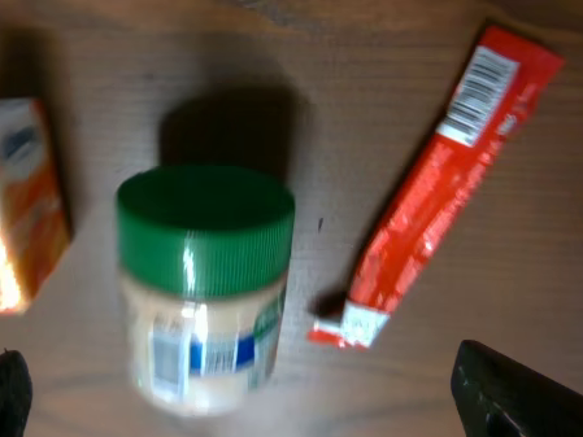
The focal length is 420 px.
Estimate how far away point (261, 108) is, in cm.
17.2
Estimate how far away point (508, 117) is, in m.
0.158
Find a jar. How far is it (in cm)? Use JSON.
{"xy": [205, 214], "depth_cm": 13.9}
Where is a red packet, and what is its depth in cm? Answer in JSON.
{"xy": [512, 69], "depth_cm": 15.2}
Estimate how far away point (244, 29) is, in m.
0.158
